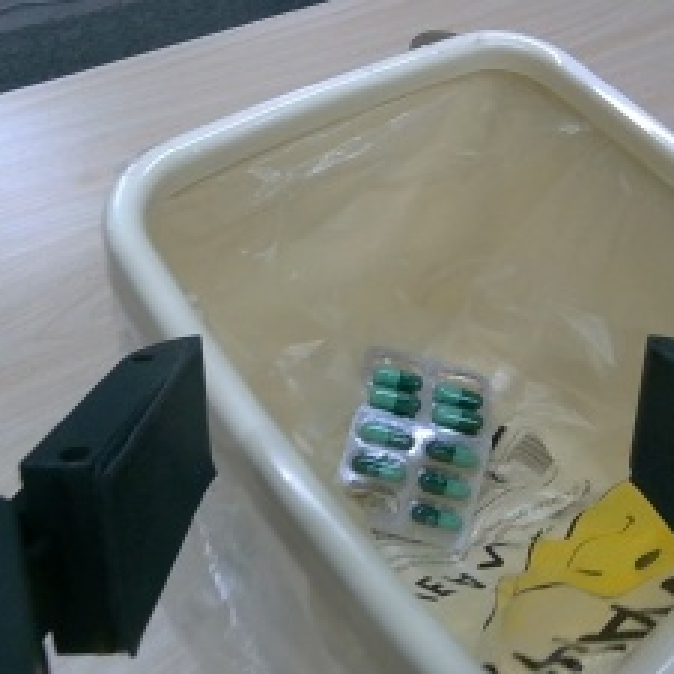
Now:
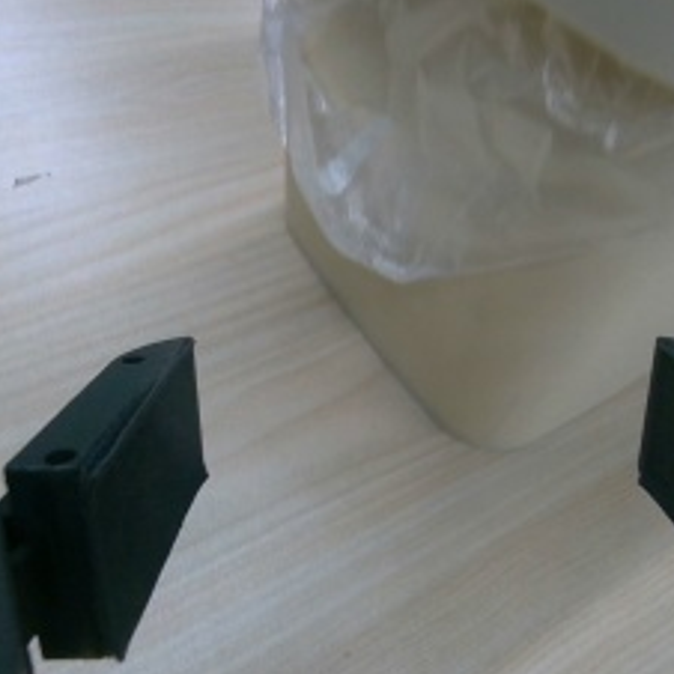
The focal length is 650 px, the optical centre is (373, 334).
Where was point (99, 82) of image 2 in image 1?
[12, 314]
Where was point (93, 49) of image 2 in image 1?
[3, 270]
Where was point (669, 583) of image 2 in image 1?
out of view
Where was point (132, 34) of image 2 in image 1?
[41, 241]
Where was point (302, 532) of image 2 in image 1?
out of view
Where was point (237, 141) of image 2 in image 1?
hidden
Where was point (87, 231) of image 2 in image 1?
hidden
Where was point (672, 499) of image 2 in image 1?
on the gripper
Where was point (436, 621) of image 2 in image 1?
out of view
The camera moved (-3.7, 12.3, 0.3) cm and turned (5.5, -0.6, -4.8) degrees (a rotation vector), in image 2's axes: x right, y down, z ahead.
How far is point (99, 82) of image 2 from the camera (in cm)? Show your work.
Same point in image 1: (12, 314)
Lens distortion: small
With the camera's turn undone = (12, 314) rotated by (-5.5, 0.6, 4.8) degrees = (21, 347)
Shift in y = 347 - 82 = 265 px
Pixels from centre = 347 - 334 = 13 px
Depth = (focal length · move down - pixels from centre · move ahead) / shift = (650 · 12.3 - 13 · 0.3) / 265 = (7995 - 3.9) / 265 = 7991.1 / 265 = 30.2 cm
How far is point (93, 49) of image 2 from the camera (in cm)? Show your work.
Same point in image 1: (3, 270)
Lens distortion: small
With the camera's turn undone = (3, 270) rotated by (-5.5, 0.6, 4.8) degrees = (18, 303)
Shift in y = 303 - 49 = 254 px
Pixels from centre = 303 - 334 = -31 px
Depth = (focal length · move down - pixels from centre · move ahead) / shift = (650 · 12.3 - (-31) · 0.3) / 254 = (7995 - (-9.3)) / 254 = 8004.3 / 254 = 31.5 cm
